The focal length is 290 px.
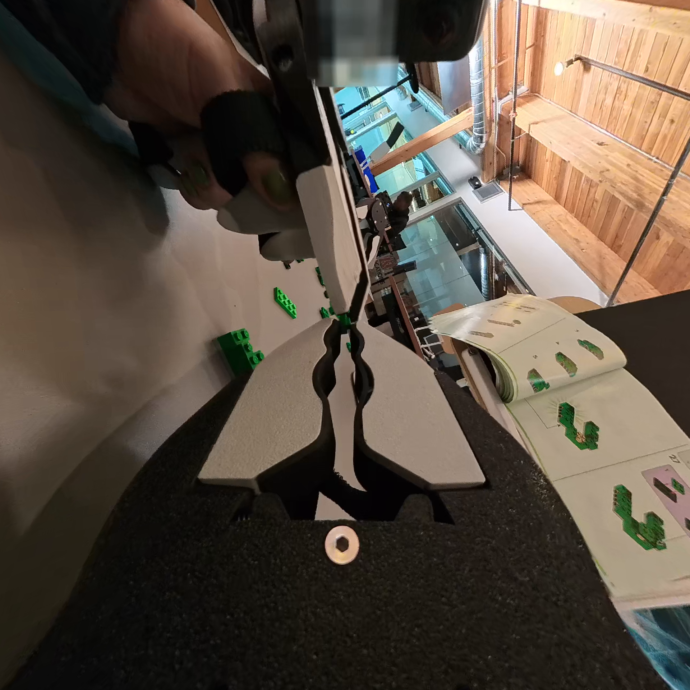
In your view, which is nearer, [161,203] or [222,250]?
[161,203]

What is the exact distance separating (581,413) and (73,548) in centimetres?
44.8

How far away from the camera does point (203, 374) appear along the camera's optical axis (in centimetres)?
15.0

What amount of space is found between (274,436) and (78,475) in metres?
0.07

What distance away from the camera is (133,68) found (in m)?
0.12

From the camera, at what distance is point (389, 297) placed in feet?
7.32

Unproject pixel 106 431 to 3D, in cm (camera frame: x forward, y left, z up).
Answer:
(9.9, 8.2, -3.0)

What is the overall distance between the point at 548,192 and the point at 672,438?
5.75 metres

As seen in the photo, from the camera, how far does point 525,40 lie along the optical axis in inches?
149.03

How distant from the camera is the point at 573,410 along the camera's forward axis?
1.148ft

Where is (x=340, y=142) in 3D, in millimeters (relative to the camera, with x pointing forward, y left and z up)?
(166, 3, 116)

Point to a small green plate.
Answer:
(343, 319)

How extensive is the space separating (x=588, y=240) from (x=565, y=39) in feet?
7.60

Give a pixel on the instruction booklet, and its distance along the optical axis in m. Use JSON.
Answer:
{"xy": [560, 410], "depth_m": 0.351}

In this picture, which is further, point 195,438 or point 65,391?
point 65,391

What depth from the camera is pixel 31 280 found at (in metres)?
0.10

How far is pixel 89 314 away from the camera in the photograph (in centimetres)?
10.8

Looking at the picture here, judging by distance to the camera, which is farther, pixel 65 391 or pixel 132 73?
pixel 132 73

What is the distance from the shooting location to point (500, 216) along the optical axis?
16.132ft
